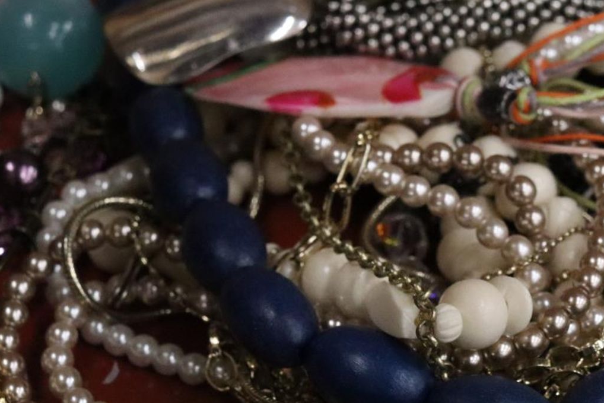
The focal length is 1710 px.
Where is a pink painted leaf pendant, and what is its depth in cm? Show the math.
Position in the image: (333, 87)
Endpoints: (190, 87), (454, 89)
Span in the image = √((454 − 190)² + (89 − 87)²) = 264 px
True span ≈ 4.8 cm
Distance = focal length × true span ÷ span in the image = 1710 × 4.8 ÷ 264 = 31.1 cm
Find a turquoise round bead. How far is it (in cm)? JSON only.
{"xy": [45, 39], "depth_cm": 32.0}
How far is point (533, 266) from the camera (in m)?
0.28
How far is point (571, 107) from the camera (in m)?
0.31
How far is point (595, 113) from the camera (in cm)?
30.4
